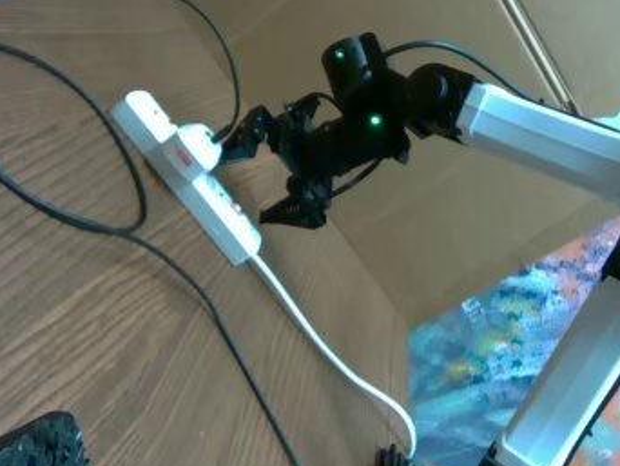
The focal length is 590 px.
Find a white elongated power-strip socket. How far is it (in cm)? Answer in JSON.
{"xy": [178, 147], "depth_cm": 57.7}
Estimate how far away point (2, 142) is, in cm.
43.0
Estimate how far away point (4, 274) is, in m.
0.369
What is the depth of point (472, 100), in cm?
56.7
